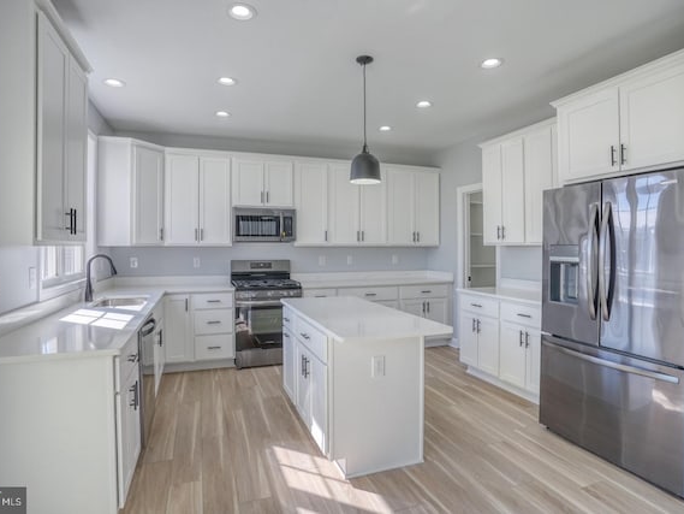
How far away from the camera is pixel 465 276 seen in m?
5.02

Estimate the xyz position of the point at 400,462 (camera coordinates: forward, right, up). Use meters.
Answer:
(2.37, 0.35, -1.24)

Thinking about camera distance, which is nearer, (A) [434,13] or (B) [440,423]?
(A) [434,13]

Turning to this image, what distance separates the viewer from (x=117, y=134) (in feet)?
14.1

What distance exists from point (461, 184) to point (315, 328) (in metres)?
3.35

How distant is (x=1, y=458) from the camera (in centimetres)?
162

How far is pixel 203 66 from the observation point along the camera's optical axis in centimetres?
282

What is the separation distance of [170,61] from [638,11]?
292 cm

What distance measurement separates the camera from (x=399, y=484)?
7.20ft

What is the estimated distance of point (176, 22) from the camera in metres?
2.26

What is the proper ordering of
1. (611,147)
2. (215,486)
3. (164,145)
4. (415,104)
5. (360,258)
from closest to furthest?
1. (215,486)
2. (611,147)
3. (415,104)
4. (164,145)
5. (360,258)

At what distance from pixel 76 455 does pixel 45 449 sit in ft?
0.42

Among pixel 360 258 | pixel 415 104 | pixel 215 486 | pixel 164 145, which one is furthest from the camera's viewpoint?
pixel 360 258

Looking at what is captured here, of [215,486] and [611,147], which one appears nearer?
[215,486]

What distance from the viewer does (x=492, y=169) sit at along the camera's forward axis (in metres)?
4.04

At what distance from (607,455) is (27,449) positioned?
10.1 ft

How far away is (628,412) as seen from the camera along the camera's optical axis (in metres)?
2.32

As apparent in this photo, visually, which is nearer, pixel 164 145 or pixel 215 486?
pixel 215 486

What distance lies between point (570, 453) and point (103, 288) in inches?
166

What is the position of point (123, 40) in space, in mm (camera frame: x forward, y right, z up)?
(2438, -1390, 1374)

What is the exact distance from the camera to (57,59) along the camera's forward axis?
1813 mm

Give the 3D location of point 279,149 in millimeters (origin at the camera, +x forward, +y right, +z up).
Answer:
(5040, -812, 1384)

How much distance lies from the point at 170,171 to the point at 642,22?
4.12 metres
